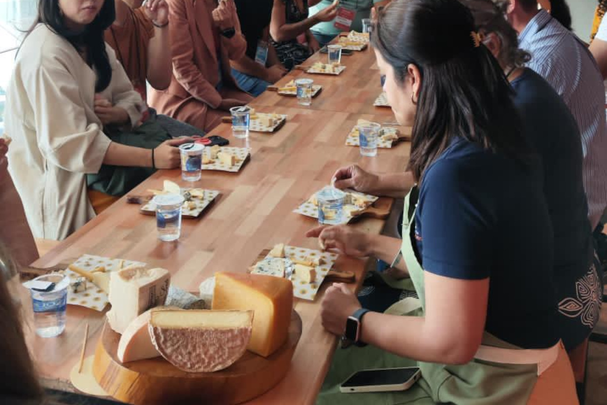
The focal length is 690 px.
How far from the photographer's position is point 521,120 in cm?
149

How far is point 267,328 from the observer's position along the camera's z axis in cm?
115

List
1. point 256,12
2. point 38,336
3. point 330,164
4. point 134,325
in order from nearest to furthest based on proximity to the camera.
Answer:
point 134,325
point 38,336
point 330,164
point 256,12

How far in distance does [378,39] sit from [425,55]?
0.44 ft

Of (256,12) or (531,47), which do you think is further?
(256,12)

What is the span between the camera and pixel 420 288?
1503 millimetres

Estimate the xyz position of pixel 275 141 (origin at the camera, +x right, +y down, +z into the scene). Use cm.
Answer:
(-10, -23, 257)

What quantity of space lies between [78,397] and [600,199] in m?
2.16

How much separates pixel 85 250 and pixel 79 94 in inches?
34.3

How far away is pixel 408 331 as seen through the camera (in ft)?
4.48

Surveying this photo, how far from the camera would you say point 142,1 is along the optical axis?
12.0 feet

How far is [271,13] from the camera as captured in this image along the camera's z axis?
16.1 ft

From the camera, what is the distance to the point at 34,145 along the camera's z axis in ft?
8.00

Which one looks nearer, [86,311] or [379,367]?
[86,311]

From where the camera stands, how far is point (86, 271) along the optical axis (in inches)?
60.3

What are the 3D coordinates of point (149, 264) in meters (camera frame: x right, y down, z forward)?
(-0.36, 0.15, 1.64)

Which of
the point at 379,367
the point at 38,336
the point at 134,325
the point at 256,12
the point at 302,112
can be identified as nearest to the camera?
the point at 134,325

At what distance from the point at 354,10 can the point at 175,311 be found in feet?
16.2

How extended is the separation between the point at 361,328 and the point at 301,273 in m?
0.22

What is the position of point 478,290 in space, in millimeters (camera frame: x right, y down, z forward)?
(320, 160, 1261)

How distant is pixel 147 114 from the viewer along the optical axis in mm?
2893

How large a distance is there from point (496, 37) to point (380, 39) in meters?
0.46

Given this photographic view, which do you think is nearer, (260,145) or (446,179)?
(446,179)
